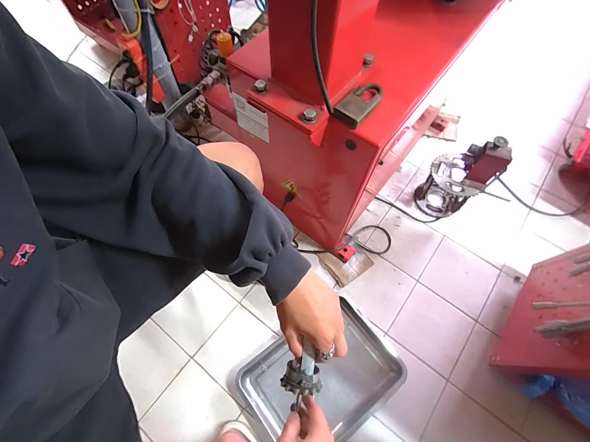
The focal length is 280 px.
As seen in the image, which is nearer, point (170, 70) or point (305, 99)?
point (305, 99)

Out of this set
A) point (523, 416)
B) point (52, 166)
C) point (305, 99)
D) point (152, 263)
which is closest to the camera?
point (52, 166)

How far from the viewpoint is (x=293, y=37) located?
0.471 meters

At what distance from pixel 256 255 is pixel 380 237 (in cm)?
77.1

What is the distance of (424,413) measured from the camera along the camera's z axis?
0.778 m

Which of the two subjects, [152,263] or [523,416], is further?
[523,416]

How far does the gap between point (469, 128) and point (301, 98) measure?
118.4 cm

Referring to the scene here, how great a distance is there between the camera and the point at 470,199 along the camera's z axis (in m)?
1.013

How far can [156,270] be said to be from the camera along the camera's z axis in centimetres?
43.3

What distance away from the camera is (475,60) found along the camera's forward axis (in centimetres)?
108.4

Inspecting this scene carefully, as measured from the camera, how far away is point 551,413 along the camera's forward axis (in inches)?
30.01

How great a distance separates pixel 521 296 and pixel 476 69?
0.854m

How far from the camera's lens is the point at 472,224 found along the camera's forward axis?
40.06 inches

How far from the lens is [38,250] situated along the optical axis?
0.875 ft

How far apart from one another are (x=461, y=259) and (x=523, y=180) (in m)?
0.489

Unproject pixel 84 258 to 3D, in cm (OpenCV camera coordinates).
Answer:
(-26.9, 4.9, 34.8)

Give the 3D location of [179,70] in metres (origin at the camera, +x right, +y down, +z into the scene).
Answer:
(-0.500, -0.647, 1.208)

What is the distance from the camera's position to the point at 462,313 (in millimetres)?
911

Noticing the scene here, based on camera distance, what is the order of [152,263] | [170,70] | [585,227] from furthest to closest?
1. [585,227]
2. [170,70]
3. [152,263]

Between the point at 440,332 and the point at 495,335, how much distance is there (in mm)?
176

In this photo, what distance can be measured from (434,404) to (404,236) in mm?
510

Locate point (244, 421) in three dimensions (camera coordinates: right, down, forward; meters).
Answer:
(-0.137, 0.542, 0.736)

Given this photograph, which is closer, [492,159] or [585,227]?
[492,159]
